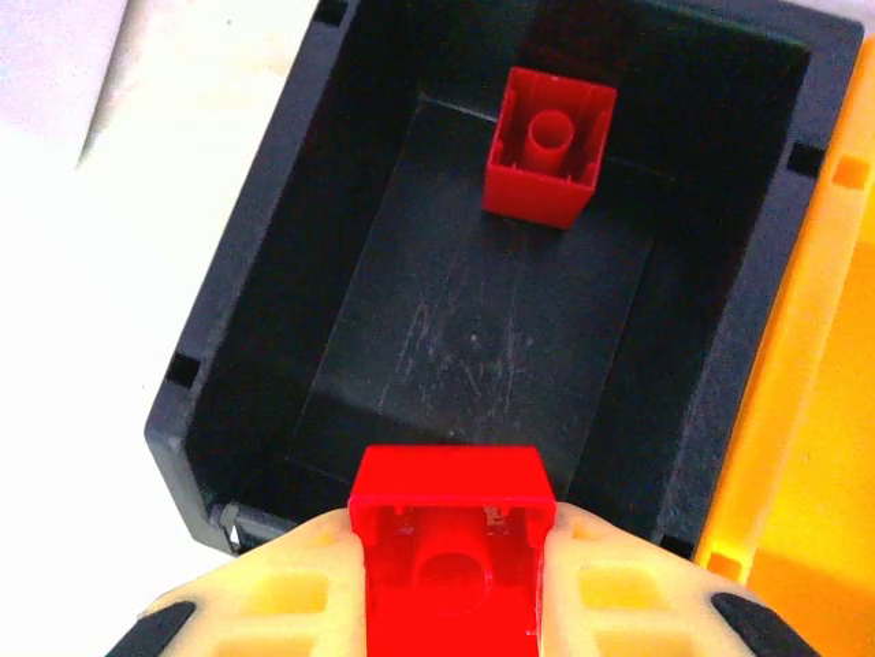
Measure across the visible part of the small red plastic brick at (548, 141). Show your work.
Real span ≈ 4.5 cm
Endpoints: (530, 221), (563, 78)
Span in the image = √((563 − 530)² + (221 − 78)²) = 147 px
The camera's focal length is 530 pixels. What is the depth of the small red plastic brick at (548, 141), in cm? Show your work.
Distance from the camera = focal length × real span / span in the image = 530 × 4.5 / 147 = 16.2 cm
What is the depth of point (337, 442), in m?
0.189
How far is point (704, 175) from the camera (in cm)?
16.1
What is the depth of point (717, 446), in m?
0.110
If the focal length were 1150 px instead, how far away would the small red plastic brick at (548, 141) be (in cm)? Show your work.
Distance from the camera = focal length × real span / span in the image = 1150 × 4.5 / 147 = 35.2 cm
